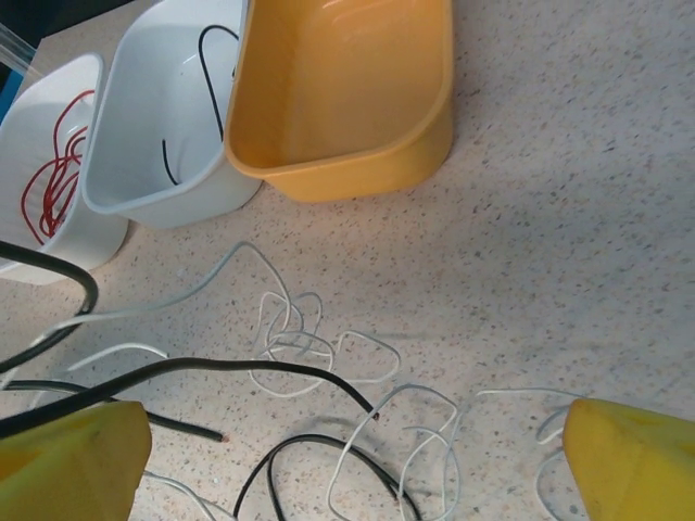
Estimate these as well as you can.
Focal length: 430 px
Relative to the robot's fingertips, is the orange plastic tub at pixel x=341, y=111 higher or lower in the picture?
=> Higher
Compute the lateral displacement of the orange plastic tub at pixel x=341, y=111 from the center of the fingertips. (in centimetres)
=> Left by 0.9 cm
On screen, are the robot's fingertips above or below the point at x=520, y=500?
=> Above
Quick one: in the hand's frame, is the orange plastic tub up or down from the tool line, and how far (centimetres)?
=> Up by 3.0 cm
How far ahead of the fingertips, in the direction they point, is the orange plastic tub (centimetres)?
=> 30.8 cm
